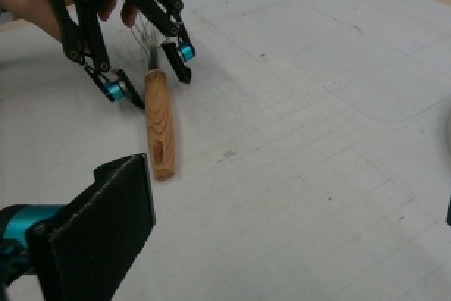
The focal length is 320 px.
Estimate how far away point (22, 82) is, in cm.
34.9
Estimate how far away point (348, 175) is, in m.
0.22
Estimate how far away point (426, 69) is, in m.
0.30
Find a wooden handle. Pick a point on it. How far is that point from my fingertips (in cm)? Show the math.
Where the fingertips would meet: at (290, 171), depth ≈ 11.2 cm
Wooden handle: at (160, 134), depth ≈ 24.3 cm
Ahead = object depth − fingertip depth = 24.3 − 11.2 = 13.1 cm
Right of the fingertips ≈ -8.8 cm
Down from the fingertips ≈ -2.0 cm
Straight-line distance = √(ahead² + right² + down²) = √(13.1² + (-8.8)² + (-2.0)²) = 15.9 cm
